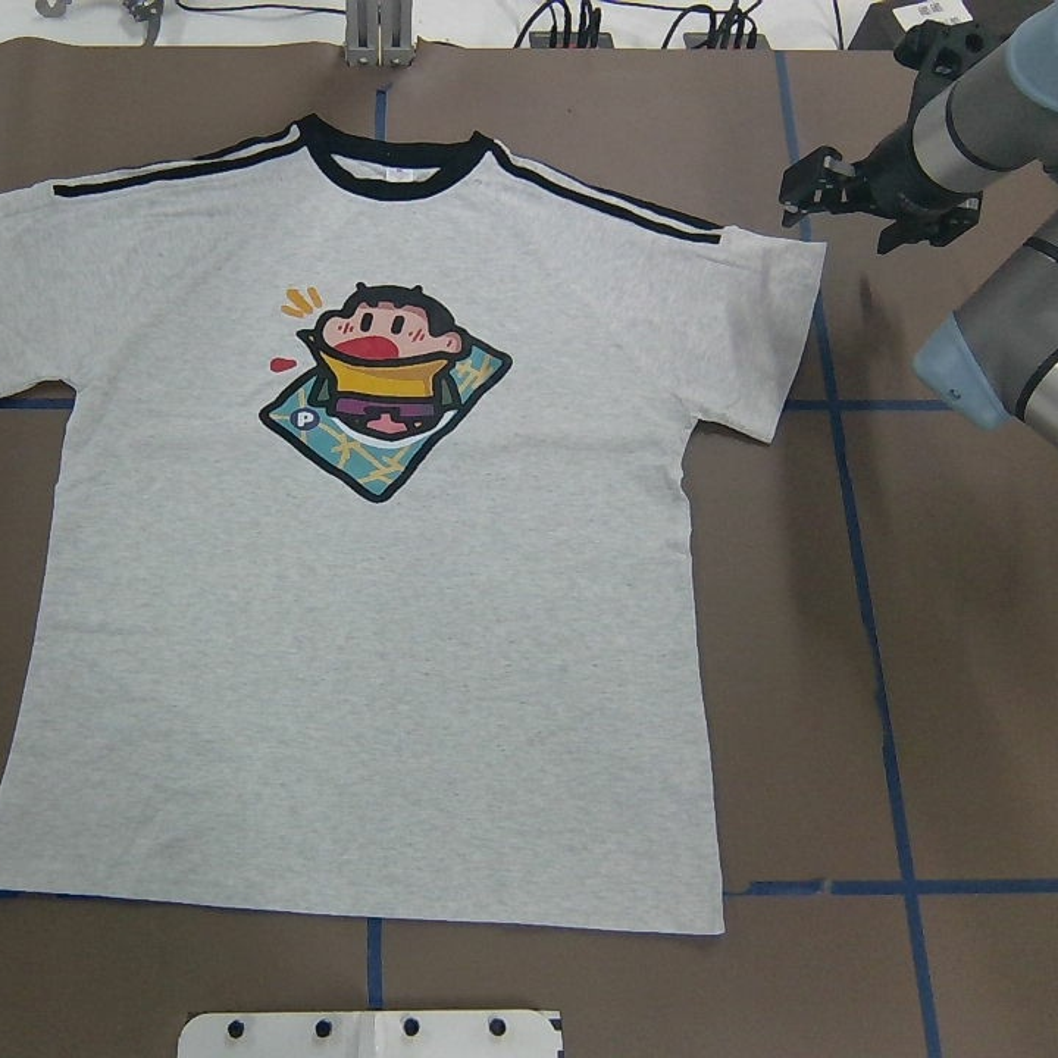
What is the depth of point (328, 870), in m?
0.759
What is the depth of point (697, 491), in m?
0.869
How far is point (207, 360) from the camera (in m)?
0.907
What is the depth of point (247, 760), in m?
0.788
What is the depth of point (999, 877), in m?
0.766
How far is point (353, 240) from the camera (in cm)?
95.8
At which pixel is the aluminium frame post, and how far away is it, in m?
(379, 33), 0.992 m
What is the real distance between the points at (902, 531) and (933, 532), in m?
0.025
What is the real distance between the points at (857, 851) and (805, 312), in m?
0.468
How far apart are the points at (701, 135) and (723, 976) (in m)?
0.761
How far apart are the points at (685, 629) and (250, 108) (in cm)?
65.5
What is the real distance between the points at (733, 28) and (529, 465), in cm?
59.7
